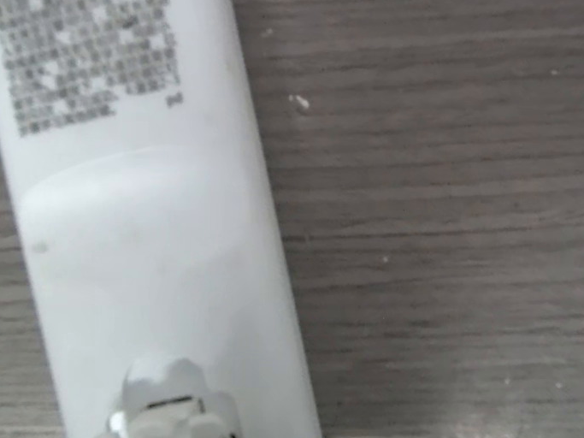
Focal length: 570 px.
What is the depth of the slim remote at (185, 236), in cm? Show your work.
Physical size ≈ 4.8 cm
Endpoints: (28, 273), (276, 216)
Size in pixels = sqrt((276 - 28)^2 + (273 - 216)^2) = 254 px
Depth = focal length * physical size / size in pixels = 570 * 4.8 / 254 = 10.8 cm
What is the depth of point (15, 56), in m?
0.107
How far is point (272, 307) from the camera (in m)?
0.108
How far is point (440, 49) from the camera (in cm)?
11.9
